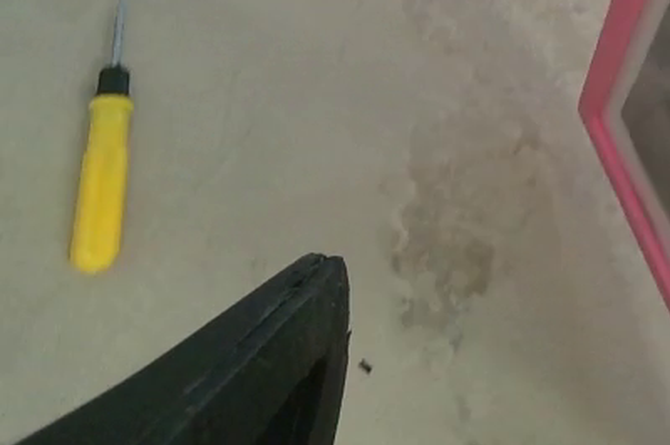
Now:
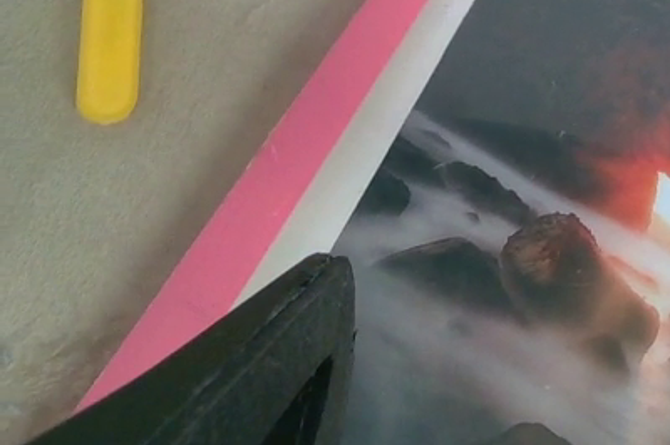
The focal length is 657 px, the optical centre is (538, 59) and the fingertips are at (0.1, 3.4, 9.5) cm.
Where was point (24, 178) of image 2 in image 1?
[27, 315]
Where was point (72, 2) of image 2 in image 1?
[72, 184]
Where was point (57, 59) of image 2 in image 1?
[58, 227]
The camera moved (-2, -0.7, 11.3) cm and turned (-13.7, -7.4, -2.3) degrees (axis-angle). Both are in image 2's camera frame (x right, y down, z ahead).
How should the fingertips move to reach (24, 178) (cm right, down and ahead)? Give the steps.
Match in image 1: (27, 315)
Lens distortion: small
Without the rotation = (27, 315) rotated by (13.7, 7.4, 2.3) degrees = (168, 117)
Parallax in x = 168 − 24 = 144 px
Pixels from centre = 168 − 538 = -370 px
Depth = (focal length × move right − pixels from centre × move ahead) / parallax = (657 × (-2) − (-370) × 11.3) / 144 = (-1314 − (-4181)) / 144 = 2867 / 144 = 19.9 cm
Right of the camera ≈ -15.8 cm
Down from the camera ≈ 3.7 cm
Offset = (right, down, depth) − fingertips = (-15.8, 3.7, 19.9) − (0.1, 3.4, 9.5) = (-15.9, 0.3, 10.4) cm
Is that point where the fingertips would close? no
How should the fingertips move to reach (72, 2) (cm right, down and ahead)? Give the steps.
Match in image 1: (72, 184)
Lens distortion: small
Without the rotation = (72, 184) rotated by (13.7, 7.4, 2.3) degrees = (193, 6)
Parallax in x = 193 − 72 = 121 px
Pixels from centre = 193 − 538 = -345 px
Depth = (focal length × move right − pixels from centre × move ahead) / parallax = (657 × (-2) − (-345) × 11.3) / 121 = (-1314 − (-3898.5)) / 121 = 2584.5 / 121 = 21.4 cm
Right of the camera ≈ -15.4 cm
Down from the camera ≈ -1.9 cm
Offset = (right, down, depth) − fingertips = (-15.4, -1.9, 21.4) − (0.1, 3.4, 9.5) = (-15.5, -5.3, 11.9) cm
Is that point where the fingertips would close? no
